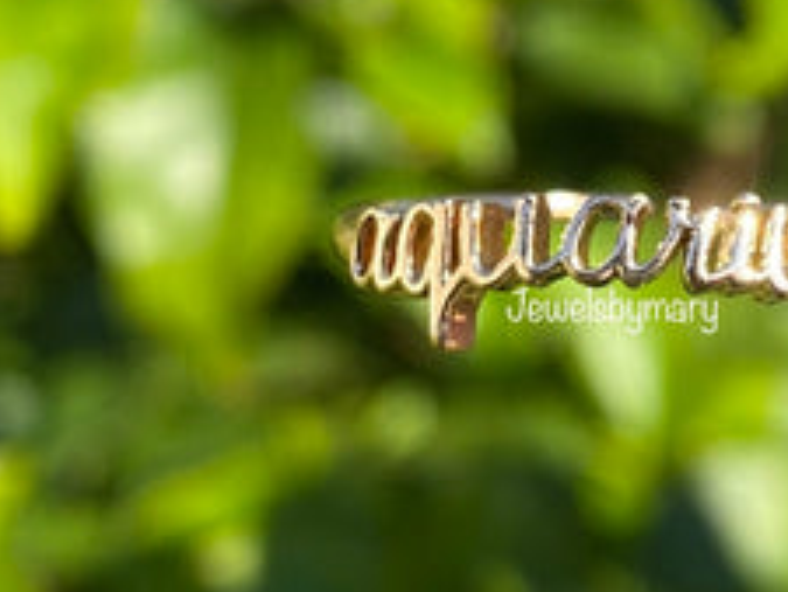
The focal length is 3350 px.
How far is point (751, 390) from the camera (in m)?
0.475
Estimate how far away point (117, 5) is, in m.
0.444
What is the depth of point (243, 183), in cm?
44.1
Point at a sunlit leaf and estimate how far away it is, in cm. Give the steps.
Position in the image: (201, 173)
Opposite edges: (187, 338), (208, 22)
Size in the image = sqrt((208 - 187)**2 + (338 - 22)**2) = 317 px
Physical size ~ 4.2 cm
Depth = focal length * physical size / size in the image = 3350 * 4.2 / 317 = 44.4 cm
